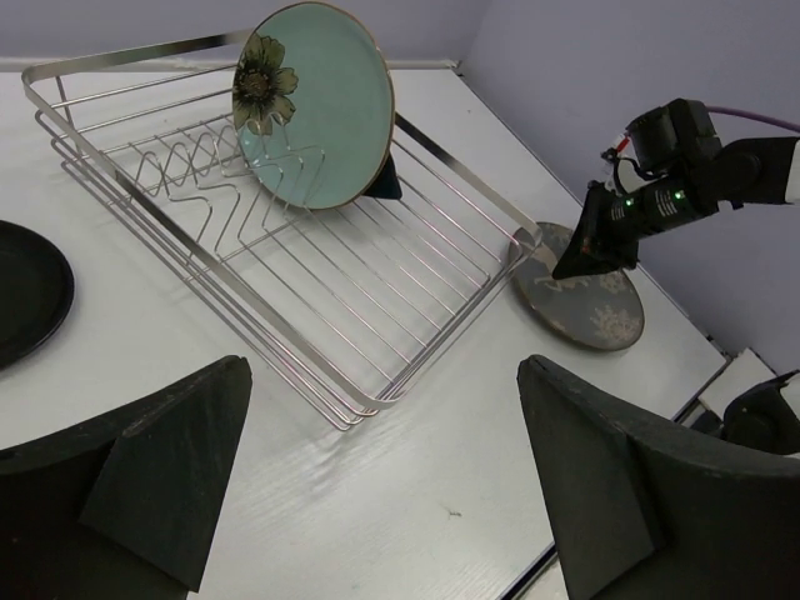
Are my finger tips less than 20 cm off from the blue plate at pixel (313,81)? no
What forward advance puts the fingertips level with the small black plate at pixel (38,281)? Approximately 19 cm.
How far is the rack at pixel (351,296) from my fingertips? I estimate 37 cm.
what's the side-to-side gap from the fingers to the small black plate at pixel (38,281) Around 29 cm to the left.
